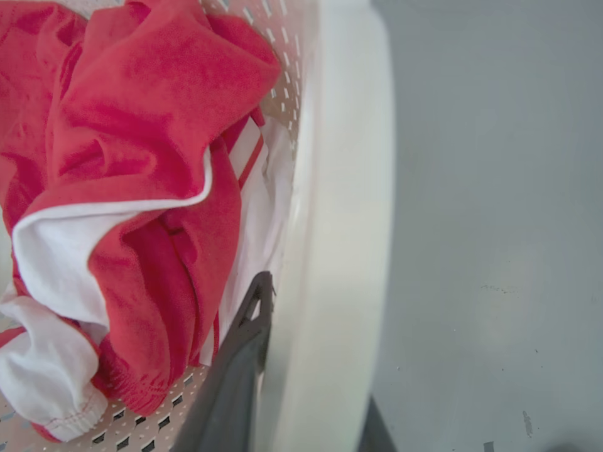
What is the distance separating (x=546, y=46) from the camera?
0.171 metres

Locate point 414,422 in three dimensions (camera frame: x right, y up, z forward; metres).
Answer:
(0.072, -0.126, 0.192)

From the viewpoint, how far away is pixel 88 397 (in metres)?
0.118

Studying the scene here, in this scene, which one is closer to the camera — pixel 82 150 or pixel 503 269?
pixel 82 150

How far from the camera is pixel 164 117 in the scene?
100 millimetres

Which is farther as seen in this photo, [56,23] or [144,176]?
[56,23]

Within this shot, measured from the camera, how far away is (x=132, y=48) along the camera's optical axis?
0.093 meters

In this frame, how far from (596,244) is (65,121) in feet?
0.836

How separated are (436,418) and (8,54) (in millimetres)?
337

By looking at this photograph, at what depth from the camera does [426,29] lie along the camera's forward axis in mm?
177

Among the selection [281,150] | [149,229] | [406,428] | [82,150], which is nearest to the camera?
[82,150]

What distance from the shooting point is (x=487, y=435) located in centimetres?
18.6

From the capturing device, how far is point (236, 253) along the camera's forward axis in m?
0.157

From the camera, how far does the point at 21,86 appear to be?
17.3cm

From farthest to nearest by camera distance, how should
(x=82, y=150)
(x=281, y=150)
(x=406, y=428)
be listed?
(x=406, y=428)
(x=281, y=150)
(x=82, y=150)

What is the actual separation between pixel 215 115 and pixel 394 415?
20.1cm

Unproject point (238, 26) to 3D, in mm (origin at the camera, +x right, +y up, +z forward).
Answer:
(-24, 73, 118)

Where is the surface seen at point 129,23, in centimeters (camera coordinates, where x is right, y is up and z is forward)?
(-6.4, 7.6, 11.5)

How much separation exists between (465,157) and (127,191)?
0.169 metres

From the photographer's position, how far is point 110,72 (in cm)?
9.5

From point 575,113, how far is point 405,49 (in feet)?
0.310

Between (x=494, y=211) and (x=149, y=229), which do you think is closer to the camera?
(x=149, y=229)

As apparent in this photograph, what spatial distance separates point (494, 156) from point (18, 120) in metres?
0.272
